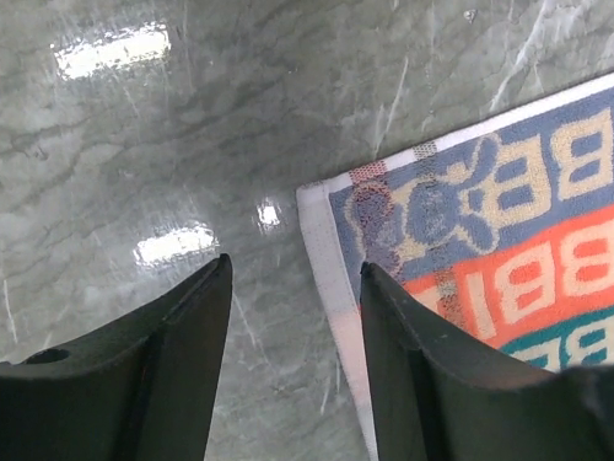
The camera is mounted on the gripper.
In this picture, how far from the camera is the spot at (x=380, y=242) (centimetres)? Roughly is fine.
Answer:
It's 23 cm away.
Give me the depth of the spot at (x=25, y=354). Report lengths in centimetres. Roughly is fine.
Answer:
I'd say 22 cm.
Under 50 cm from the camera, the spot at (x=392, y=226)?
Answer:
yes
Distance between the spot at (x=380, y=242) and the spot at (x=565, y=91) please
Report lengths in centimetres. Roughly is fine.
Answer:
I get 11 cm.
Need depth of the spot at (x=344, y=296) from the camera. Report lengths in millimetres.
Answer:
Approximately 239 mm.
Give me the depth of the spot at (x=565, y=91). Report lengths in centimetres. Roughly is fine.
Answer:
Depth: 22 cm.
